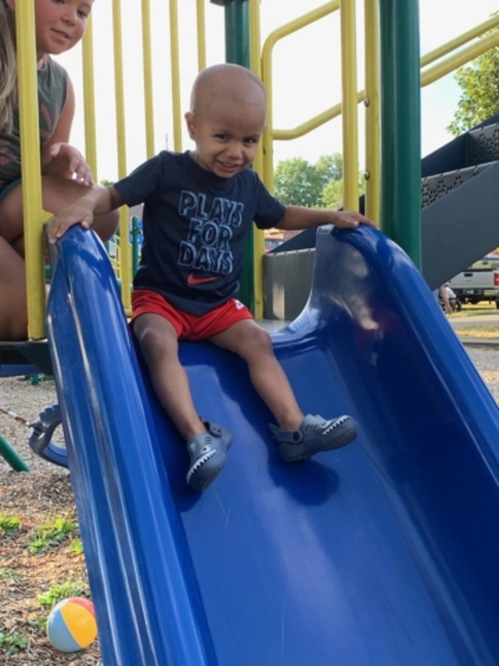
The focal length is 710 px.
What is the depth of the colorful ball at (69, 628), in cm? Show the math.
Edge pixels: (71, 597), (71, 652)
Real size ≈ 17.1 cm
Size in the image = 652 - 597 = 55 px
Distance from the camera = focal length × real size / size in the image = 710 × 17.1 / 55 = 220.7 cm
